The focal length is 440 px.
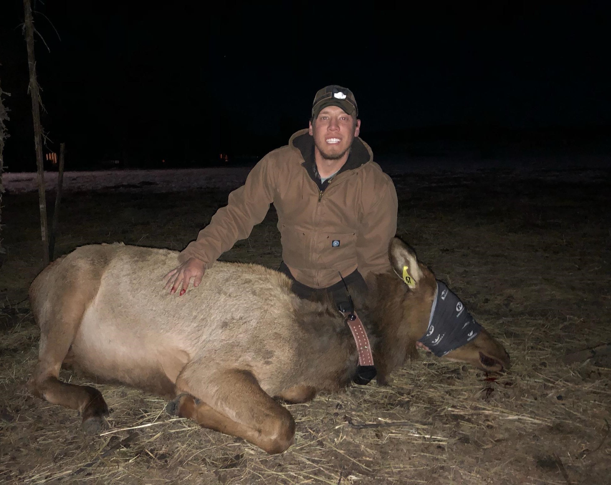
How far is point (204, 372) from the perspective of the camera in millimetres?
2885

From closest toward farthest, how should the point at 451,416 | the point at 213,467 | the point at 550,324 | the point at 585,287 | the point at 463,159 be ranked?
the point at 213,467
the point at 451,416
the point at 550,324
the point at 585,287
the point at 463,159

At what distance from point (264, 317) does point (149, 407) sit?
1.05m

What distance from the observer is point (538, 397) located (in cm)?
321

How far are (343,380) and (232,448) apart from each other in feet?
2.94

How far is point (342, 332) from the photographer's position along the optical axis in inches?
129

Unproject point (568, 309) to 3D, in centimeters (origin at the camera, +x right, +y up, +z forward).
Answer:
(277, -71, 460)

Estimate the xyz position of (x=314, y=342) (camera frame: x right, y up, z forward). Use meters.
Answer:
(0.07, -0.72, 3.15)

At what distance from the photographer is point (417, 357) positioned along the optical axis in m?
3.47

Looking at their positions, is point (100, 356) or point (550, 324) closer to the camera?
point (100, 356)

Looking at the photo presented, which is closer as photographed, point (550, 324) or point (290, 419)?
point (290, 419)

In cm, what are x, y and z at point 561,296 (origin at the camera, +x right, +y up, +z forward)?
(289, -62, 493)

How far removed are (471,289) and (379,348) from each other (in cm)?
239

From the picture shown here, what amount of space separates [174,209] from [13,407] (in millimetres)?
8097

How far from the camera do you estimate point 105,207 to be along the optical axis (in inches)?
446

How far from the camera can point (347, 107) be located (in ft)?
12.0

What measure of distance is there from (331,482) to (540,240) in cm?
633

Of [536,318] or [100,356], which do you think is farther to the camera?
[536,318]

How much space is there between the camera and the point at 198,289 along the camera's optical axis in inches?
130

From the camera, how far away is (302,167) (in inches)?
146

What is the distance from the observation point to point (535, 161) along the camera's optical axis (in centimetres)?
2614

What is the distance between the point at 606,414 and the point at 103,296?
147 inches

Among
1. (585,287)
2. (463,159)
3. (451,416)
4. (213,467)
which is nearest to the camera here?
(213,467)
